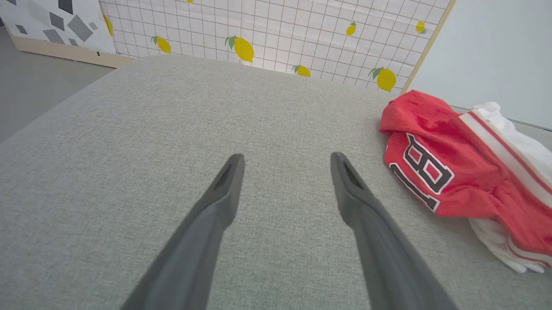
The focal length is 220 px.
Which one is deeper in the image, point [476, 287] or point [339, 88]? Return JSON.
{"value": "point [339, 88]"}
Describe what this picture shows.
Two gripper fingers reach over a mostly bare grey surface, with a rumpled piece of fabric off to the right and patterned panels along the back.
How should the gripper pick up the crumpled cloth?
Pinch a raised fold and lift gently.
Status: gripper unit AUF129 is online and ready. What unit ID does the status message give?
AUF129
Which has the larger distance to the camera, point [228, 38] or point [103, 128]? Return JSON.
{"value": "point [228, 38]"}
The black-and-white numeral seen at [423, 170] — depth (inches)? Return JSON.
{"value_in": 7.9}
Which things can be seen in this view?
There is a grey surface, crumpled red and white fabric, a white grid panel with yellow lemons, a panel with grey diamond shapes, and two dark gripper fingers.
